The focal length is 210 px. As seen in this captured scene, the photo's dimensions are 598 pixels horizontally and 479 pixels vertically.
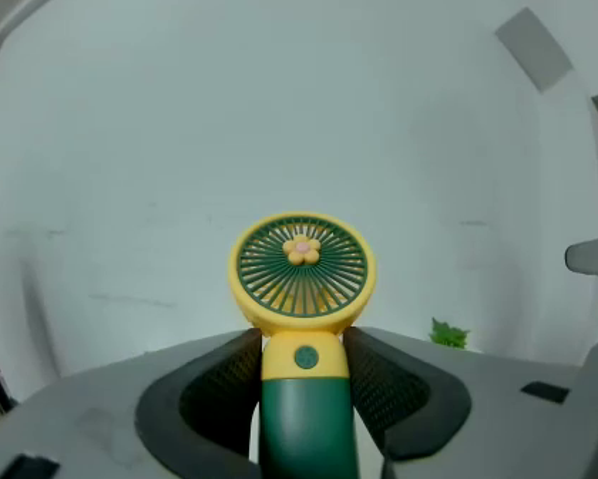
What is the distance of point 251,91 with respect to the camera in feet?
1.132

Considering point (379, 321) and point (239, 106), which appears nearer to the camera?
point (239, 106)

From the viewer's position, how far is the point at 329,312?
105mm

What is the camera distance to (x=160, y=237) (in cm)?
37.3

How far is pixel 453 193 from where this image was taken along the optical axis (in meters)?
0.377

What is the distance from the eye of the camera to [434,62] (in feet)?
1.120

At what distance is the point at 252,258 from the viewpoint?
117 millimetres

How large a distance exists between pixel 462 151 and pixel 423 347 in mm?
466

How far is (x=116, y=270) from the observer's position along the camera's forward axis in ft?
1.237

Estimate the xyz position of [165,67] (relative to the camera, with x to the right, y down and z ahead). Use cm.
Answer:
(-28.2, -35.9, 32.9)

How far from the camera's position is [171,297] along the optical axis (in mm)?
385

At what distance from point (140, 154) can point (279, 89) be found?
306 mm

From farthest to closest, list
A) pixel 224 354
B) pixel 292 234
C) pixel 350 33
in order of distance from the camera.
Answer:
pixel 350 33 → pixel 292 234 → pixel 224 354

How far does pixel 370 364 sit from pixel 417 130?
1.422 feet

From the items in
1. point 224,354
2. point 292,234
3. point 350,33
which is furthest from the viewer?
point 350,33

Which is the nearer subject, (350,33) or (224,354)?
(224,354)

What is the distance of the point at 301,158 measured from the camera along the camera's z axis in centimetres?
36.4

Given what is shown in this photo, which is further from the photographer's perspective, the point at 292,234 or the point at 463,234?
the point at 463,234

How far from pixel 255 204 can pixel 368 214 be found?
0.666 ft

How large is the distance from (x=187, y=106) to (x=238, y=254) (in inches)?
15.56

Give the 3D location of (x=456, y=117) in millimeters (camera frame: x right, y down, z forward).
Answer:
(339, -255, 358)

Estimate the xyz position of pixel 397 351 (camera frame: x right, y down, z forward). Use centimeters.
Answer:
(4.1, 4.7, 8.0)

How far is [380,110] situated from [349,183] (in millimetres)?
160
